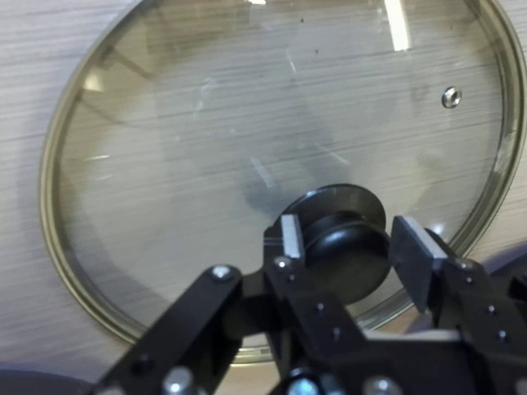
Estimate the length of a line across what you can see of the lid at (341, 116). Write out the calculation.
True span ≈ 23.7 cm
Edges: (40, 197), (524, 68)
Span in pixels = sqrt((524 - 40)^2 + (197 - 68)^2) = 501 px
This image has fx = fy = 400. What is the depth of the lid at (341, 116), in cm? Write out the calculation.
Distance = focal length * true span / span in pixels = 400 * 23.7 / 501 = 18.9 cm
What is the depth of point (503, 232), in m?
0.28
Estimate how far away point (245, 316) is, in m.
0.12
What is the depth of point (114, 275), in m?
0.21
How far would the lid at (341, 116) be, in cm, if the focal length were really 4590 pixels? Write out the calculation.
Distance = focal length * true span / span in pixels = 4590 * 23.7 / 501 = 217.1 cm
